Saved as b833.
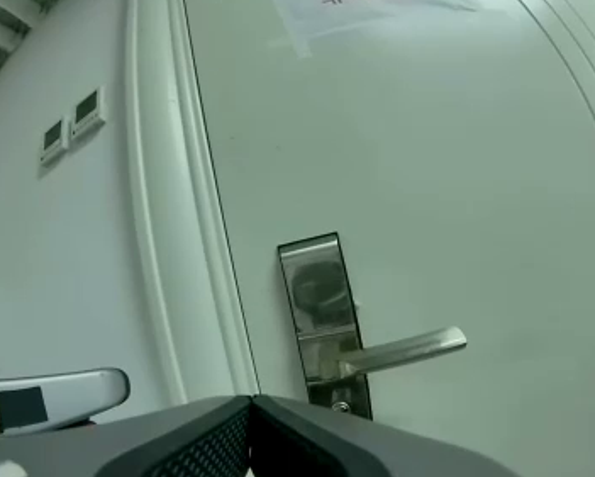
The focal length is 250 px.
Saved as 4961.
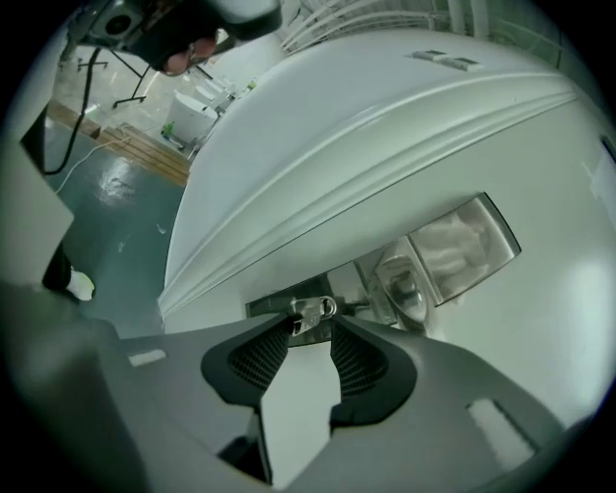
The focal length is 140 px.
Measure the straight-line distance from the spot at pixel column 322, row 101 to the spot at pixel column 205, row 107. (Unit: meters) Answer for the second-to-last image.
About 0.160 m.
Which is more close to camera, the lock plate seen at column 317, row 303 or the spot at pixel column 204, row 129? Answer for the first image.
The closer one is the lock plate seen at column 317, row 303.
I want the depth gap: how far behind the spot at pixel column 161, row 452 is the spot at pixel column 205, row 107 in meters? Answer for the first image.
It's 0.283 m farther away.
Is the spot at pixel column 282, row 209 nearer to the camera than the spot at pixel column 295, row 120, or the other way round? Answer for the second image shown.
The spot at pixel column 282, row 209, I think.
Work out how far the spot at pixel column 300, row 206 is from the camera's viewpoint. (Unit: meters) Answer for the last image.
Estimated at 0.185 m.
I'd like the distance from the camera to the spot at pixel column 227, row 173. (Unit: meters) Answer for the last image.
That's 0.384 m.
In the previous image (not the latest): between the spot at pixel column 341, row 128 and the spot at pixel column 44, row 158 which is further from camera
Looks like the spot at pixel column 44, row 158.
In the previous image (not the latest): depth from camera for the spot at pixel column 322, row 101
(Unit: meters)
Roughly 0.307 m from the viewpoint.
